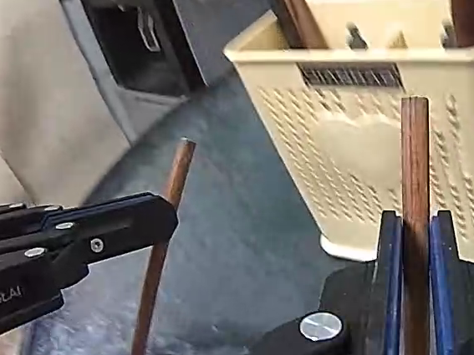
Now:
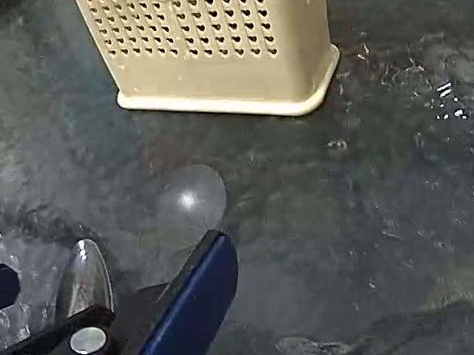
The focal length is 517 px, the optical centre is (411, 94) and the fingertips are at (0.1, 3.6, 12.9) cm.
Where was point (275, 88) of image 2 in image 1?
out of view
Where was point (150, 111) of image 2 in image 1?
[356, 261]
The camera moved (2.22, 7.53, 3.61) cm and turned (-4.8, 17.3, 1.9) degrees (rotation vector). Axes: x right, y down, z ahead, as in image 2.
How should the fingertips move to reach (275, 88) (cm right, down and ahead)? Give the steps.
Same point in image 1: out of view, so can't triangulate
Estimated depth ≈ 25.8 cm
Right of the camera ≈ -7.0 cm
Down from the camera ≈ -0.3 cm
Offset = (right, down, depth) - fingertips = (-7.0, -0.3, 25.8) - (0.1, 3.6, 12.9) = (-7.1, -3.9, 12.9) cm
Between the fingers? no
